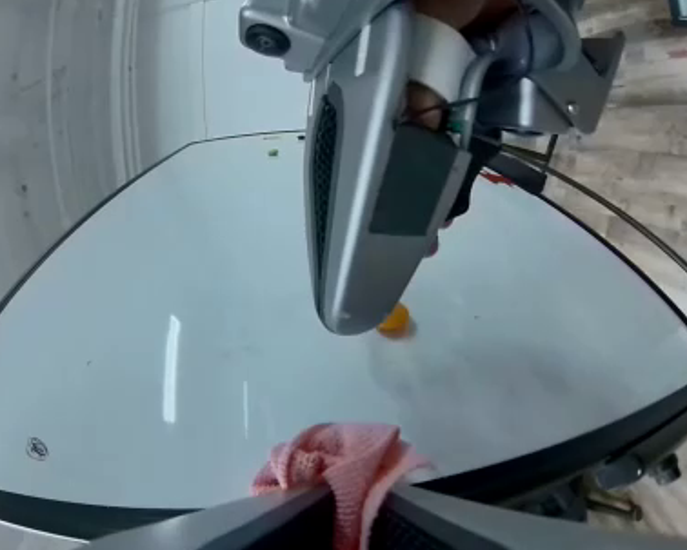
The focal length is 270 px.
Depth to the spot at (451, 167), please. 74mm
Answer this for the image: the spot at (533, 271) closer to the camera than the spot at (166, 463)? Answer yes or no. no
If I'm looking through this camera, how far away is the spot at (173, 314)? 192mm
Estimate the distance from the camera to the spot at (480, 276). 249mm
How far into the scene is the spot at (466, 371), counting from the camera? 158mm
Where along the depth axis is the spot at (402, 360), counting from the camera? 164mm
